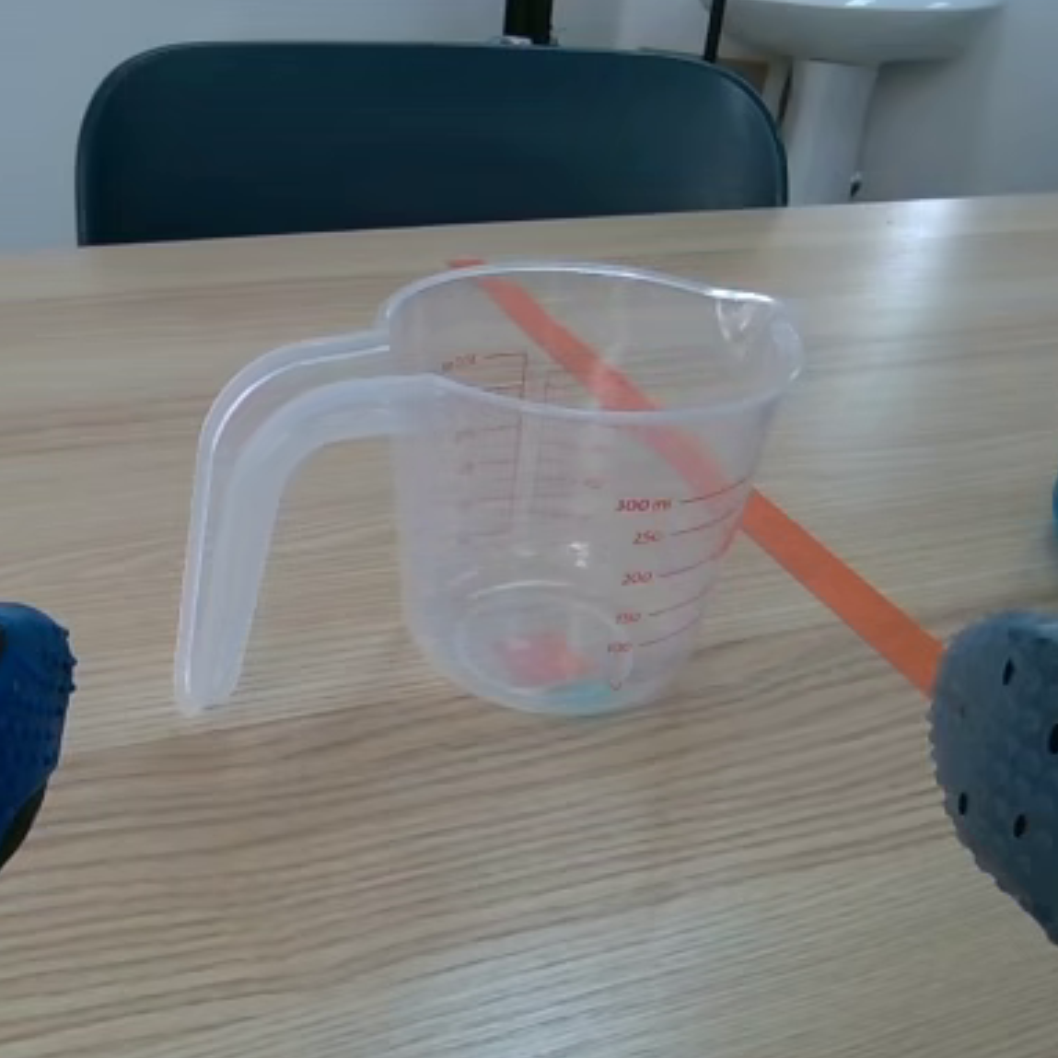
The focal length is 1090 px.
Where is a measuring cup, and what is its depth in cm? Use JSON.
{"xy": [570, 470], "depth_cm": 21.5}
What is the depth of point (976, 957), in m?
0.22
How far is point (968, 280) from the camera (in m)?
0.57
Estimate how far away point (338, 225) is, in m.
0.67
